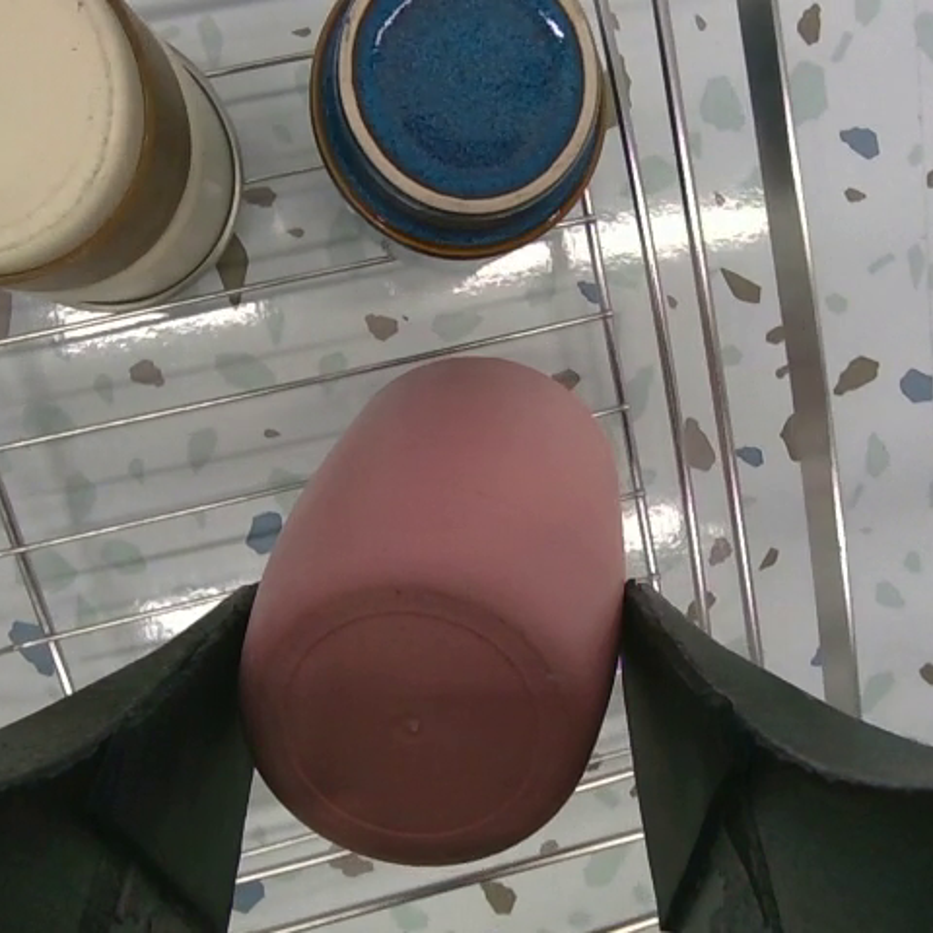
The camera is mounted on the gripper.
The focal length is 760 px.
Would a 30 mm slot accommodate the pink cup at pixel <428, 665> widthwise?
no
How far does the pink cup at pixel <428, 665> extend at its longest?
96 mm
